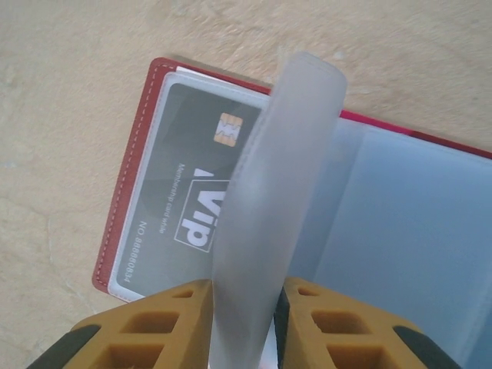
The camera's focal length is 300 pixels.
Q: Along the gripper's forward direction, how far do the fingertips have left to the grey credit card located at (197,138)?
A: The grey credit card located at (197,138): 4.3 centimetres.
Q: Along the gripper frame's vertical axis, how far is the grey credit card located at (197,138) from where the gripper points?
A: The up/down move of the end effector in its own frame that lines it up with the grey credit card located at (197,138) is 3.5 centimetres up.
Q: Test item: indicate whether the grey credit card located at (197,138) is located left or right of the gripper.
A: It's left for the grey credit card located at (197,138).
